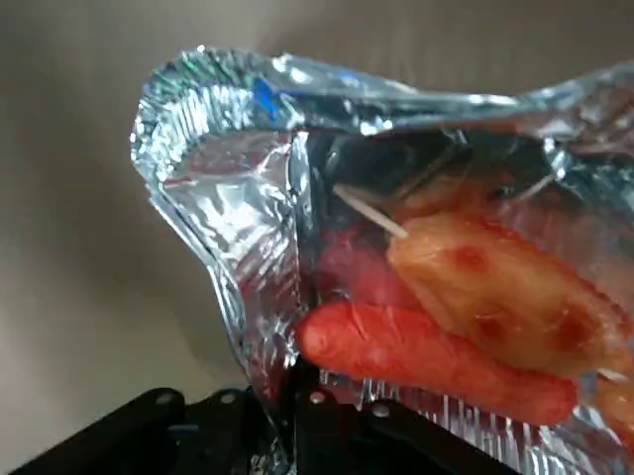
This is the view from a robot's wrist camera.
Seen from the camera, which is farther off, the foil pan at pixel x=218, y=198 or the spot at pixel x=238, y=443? The foil pan at pixel x=218, y=198 is further.
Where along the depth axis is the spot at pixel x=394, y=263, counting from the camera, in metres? It's roughly 0.111 m from the lens.
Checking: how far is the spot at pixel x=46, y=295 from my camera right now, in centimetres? The depth is 18.9 cm.
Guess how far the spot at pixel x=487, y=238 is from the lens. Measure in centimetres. It's roughly 10.5 cm from the lens.
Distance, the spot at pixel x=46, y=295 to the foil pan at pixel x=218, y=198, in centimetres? Roughly 13.0 cm.
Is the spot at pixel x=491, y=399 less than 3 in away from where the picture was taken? No.
